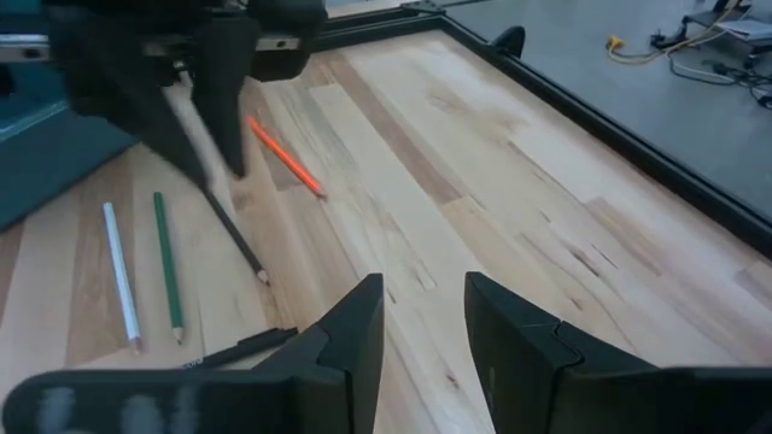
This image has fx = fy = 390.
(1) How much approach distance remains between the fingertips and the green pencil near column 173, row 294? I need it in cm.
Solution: 16.4
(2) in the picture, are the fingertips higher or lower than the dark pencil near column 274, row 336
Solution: higher
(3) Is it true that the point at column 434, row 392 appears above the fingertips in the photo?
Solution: nope
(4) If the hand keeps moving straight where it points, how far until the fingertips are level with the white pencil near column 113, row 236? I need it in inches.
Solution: 8.5
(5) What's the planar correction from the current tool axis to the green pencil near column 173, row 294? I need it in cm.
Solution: left by 17.7 / down by 10.6
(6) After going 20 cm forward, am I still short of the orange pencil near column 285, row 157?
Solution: yep
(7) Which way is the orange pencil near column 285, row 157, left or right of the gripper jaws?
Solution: left
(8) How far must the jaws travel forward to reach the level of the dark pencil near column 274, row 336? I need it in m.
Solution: 0.132
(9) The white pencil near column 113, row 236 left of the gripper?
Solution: yep
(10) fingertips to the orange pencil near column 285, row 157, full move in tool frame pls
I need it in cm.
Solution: left by 12.1 / down by 3.0 / forward by 31.9
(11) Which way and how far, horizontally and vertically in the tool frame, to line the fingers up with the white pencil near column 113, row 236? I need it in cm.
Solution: left by 25.2 / down by 7.9
